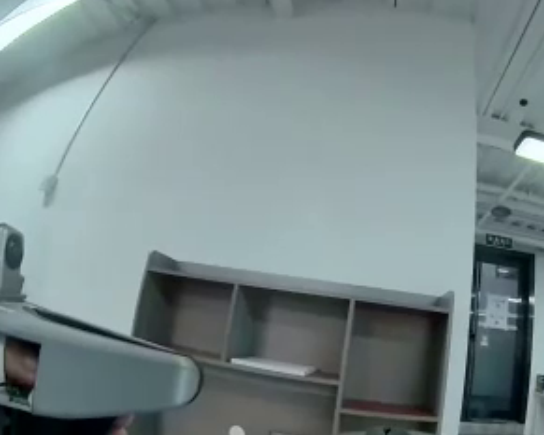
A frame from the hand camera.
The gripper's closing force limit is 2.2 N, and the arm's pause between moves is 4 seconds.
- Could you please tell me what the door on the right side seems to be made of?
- It seems to be made of glass panels set in a dark frame.
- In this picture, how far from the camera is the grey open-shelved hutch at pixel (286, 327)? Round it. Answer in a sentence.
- From the viewpoint of this photo, the grey open-shelved hutch at pixel (286, 327) is 0.8 metres away.
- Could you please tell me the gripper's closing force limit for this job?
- The gripper's closing force limit is 2.2 N.
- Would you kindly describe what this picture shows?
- A grey open-shelved unit stands against a tall, pale wall, with part of a grey device at the lower left and a dark-framed door at the far right.
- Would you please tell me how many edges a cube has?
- Twelve edges
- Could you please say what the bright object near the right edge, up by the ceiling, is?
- A ceiling light
